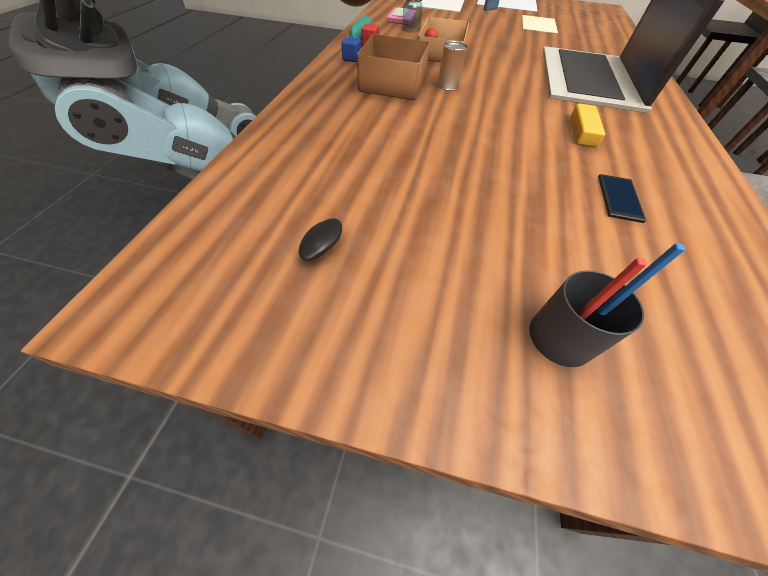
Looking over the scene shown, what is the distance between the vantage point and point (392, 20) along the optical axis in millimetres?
1167

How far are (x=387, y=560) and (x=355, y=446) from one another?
76.3cm

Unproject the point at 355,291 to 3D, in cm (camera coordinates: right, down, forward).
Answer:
(-4.2, 0.5, 45.8)

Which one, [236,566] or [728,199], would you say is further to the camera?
[236,566]

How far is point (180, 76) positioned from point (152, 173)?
3.261 feet

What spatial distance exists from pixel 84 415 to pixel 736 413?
1582 millimetres

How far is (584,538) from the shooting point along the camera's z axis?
89.1 cm

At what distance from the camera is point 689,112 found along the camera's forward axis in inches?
33.12

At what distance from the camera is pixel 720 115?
78.31 inches

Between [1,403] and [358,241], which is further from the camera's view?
[1,403]

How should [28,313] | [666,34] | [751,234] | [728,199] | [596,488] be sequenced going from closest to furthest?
[596,488] → [751,234] → [728,199] → [666,34] → [28,313]

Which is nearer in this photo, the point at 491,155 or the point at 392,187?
the point at 392,187

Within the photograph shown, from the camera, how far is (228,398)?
1.192 ft

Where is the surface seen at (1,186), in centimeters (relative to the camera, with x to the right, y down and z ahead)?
(-203.9, -54.1, 165.3)

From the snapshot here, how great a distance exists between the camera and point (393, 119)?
75.5 cm

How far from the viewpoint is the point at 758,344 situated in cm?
43.4

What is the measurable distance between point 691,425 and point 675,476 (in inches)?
2.80

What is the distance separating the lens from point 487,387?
0.38 metres

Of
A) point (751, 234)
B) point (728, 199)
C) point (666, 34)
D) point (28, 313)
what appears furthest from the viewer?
point (28, 313)

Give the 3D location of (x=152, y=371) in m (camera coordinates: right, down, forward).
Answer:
(-0.282, 0.102, 0.378)

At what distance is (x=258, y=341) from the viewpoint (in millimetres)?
406

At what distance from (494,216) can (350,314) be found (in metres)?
0.33

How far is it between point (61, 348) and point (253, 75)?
2913 millimetres
